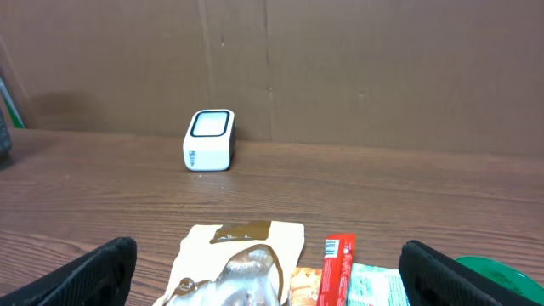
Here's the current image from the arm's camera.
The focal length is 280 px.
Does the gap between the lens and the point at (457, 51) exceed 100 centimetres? No.
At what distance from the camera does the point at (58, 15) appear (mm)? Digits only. 677
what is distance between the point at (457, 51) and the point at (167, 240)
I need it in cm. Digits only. 56.8
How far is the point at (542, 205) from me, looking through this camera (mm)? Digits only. 394
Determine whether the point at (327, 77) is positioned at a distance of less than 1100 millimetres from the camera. Yes.
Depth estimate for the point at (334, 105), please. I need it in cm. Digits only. 58.4
